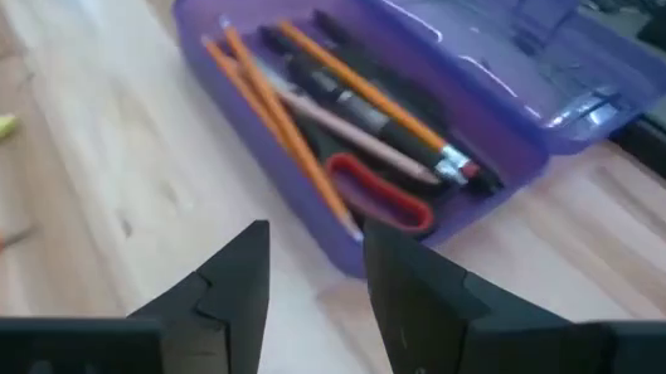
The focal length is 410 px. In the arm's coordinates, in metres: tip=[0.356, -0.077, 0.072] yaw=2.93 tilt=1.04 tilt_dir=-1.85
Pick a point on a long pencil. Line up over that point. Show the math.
Long pencil: pixel (267, 92)
Spot straight below the gripper: (279, 334)
Error right in the image ≈ -0.010 m
Error up in the image ≈ 0.132 m
Image right, in the arm's axes = (cos(yaw), sin(yaw)) = (cos(2.93), sin(2.93)) = (-0.978, 0.210)
Image up, in the arm's axes = (-sin(yaw), cos(yaw)) = (-0.210, -0.978)
Move = error right × image right + error up × image up = -0.010 × (-0.978, 0.210) + 0.132 × (-0.210, -0.978) = (-0.018, -0.131) m
Goal = tip + move = (0.356, -0.077) + (-0.018, -0.131) = (0.338, -0.208) m
Distance to move = √((-0.018)² + (-0.131)²) = 0.132 m
Already lined up (within 0.02 m)? 0.132 ≥ 0.02, so no
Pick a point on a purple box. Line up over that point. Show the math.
Purple box: pixel (541, 81)
Spot straight below the gripper: (279, 334)
Error right in the image ≈ 0.195 m
Error up in the image ≈ 0.184 m
Image right, in the arm's axes = (cos(yaw), sin(yaw)) = (cos(2.93), sin(2.93)) = (-0.978, 0.210)
Image up, in the arm's axes = (-sin(yaw), cos(yaw)) = (-0.210, -0.978)
Move = error right × image right + error up × image up = 0.195 × (-0.978, 0.210) + 0.184 × (-0.210, -0.978) = (-0.229, -0.139) m
Goal = tip + move = (0.356, -0.077) + (-0.229, -0.139) = (0.127, -0.216) m
Distance to move = √((-0.229)² + (-0.139)²) = 0.268 m
Already lined up (within 0.02 m)? 0.268 ≥ 0.02, so no
